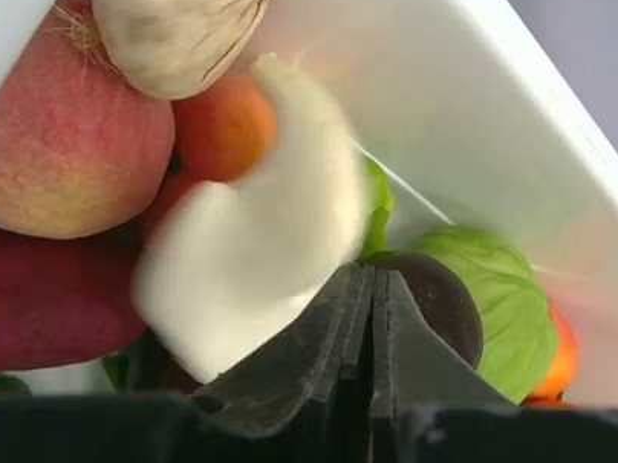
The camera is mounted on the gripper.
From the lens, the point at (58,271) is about 21.8 centimeters away.
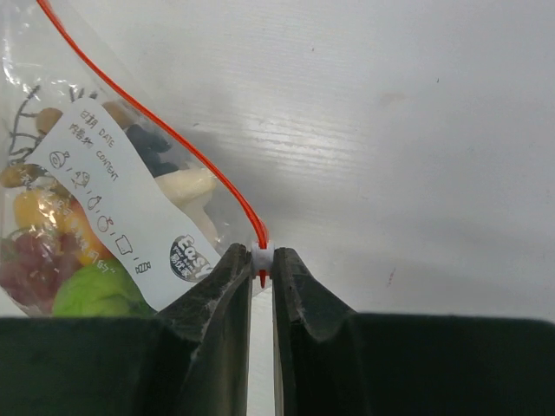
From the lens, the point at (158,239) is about 18.3 centimeters away.
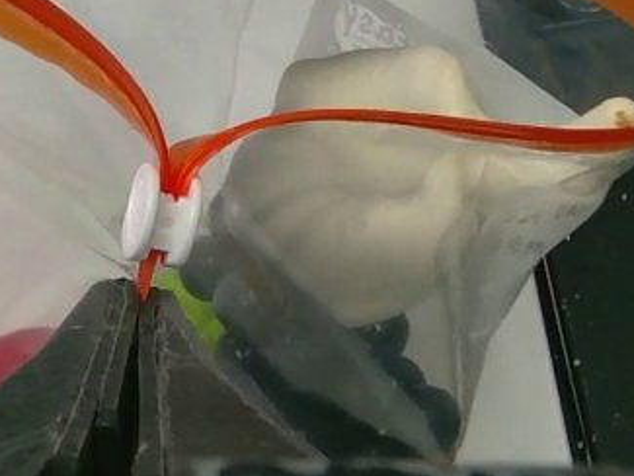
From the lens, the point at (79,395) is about 8.9 centimeters away.
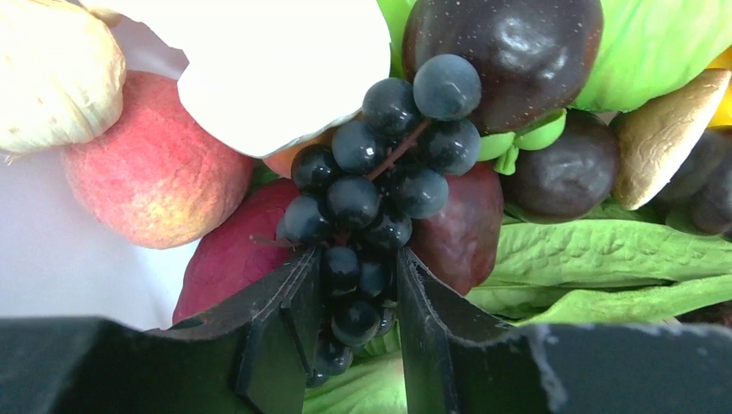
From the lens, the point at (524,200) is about 19.1 centimeters away.
